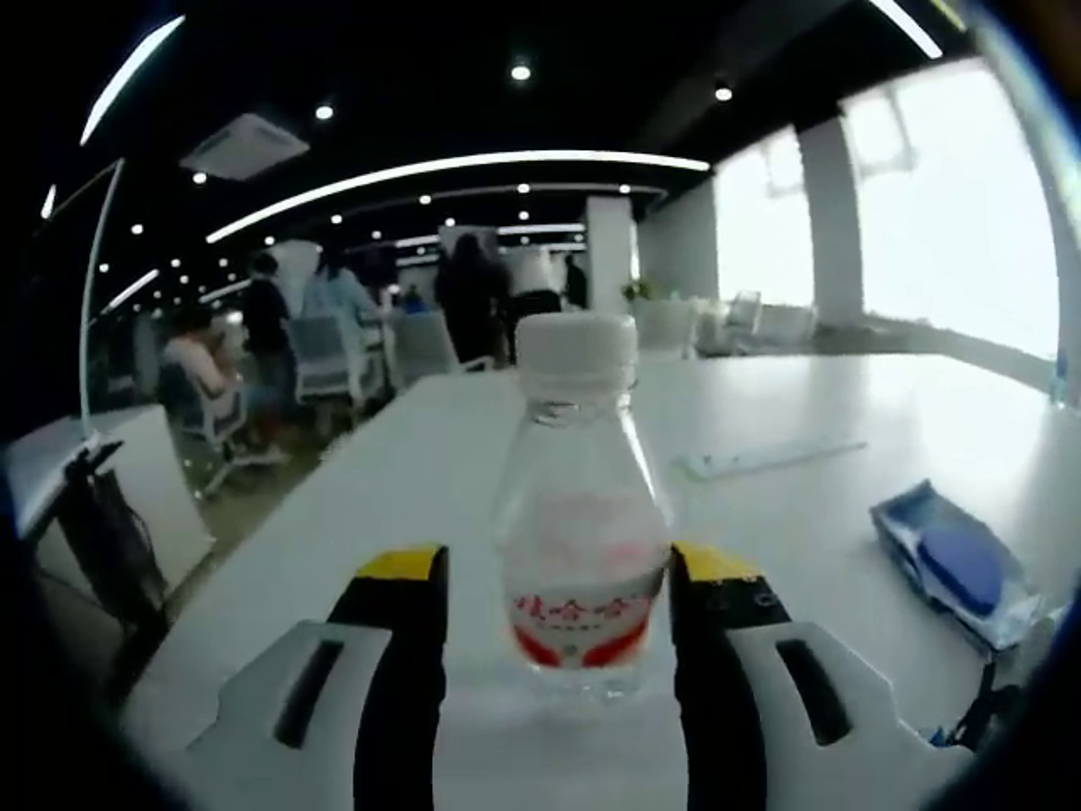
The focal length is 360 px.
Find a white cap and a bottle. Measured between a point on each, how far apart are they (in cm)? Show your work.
White cap: at (576, 355), depth ≈ 8.6 cm
Bottle: at (583, 514), depth ≈ 8.5 cm
Gap in the image plane ≈ 3.9 cm
Depth gap = 8.6 - 8.5 = 0.1 cm
Straight-line distance = sqrt(gap in the image plane^2 + depth gap^2) = sqrt(3.9^2 + 0.1^2) = 3.9 cm
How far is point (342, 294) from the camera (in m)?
2.230
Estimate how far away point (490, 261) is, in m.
2.435
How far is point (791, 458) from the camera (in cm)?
34.8
